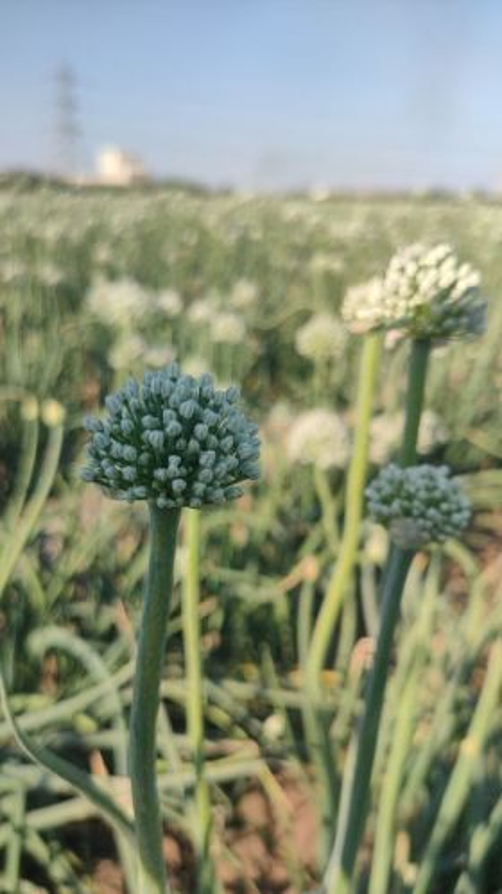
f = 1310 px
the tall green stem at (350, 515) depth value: 68 centimetres
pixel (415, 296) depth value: 68 centimetres
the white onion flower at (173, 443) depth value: 50 centimetres
